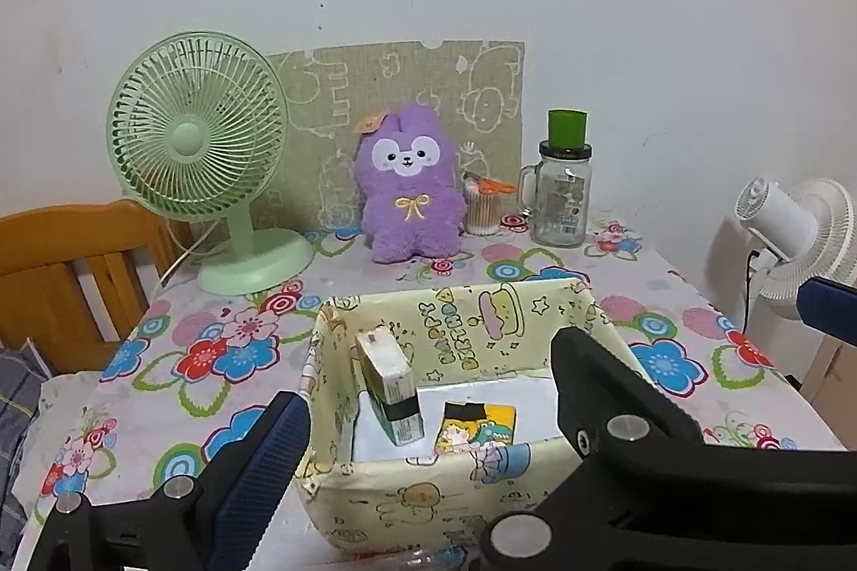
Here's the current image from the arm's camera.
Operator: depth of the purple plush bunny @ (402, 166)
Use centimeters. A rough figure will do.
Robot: 56 centimeters
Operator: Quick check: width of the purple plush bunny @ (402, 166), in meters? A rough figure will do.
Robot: 0.12 meters
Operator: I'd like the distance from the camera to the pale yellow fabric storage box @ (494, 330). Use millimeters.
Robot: 332 millimeters
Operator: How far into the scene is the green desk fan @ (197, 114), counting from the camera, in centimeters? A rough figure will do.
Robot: 36 centimeters
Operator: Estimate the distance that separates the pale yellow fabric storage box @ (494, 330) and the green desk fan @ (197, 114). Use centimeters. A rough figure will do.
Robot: 36 centimeters
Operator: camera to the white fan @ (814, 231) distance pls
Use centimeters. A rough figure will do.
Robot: 62 centimeters
